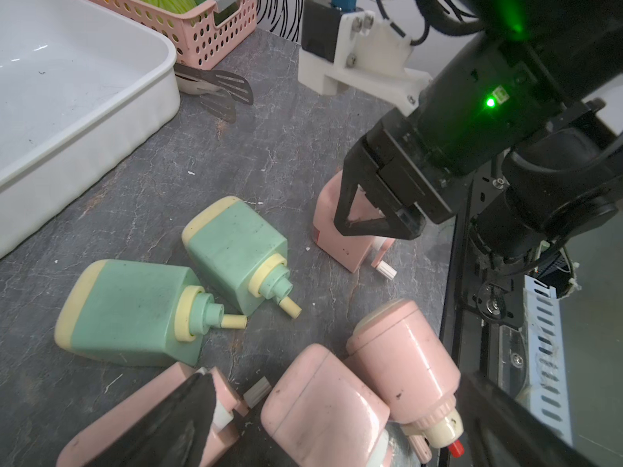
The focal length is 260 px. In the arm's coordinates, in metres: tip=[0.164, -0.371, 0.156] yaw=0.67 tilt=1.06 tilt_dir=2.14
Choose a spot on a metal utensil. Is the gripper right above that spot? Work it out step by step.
Metal utensil: pixel (218, 92)
Where the gripper would land: (313, 396)
Error right in the image ≈ -0.134 m
Error up in the image ≈ 0.331 m
Image right, in the arm's axes = (cos(yaw), sin(yaw)) = (cos(0.67), sin(0.67)) = (0.784, 0.621)
Image up, in the arm's axes = (-sin(yaw), cos(yaw)) = (-0.621, 0.784)
Move = error right × image right + error up × image up = -0.134 × (0.784, 0.621) + 0.331 × (-0.621, 0.784) = (-0.311, 0.176) m
Goal = tip + move = (0.164, -0.371) + (-0.311, 0.176) = (-0.147, -0.195) m
Distance to move = √((-0.311)² + 0.176²) = 0.357 m
Lined up (within 0.02 m)? 0.357 ≥ 0.02, so no
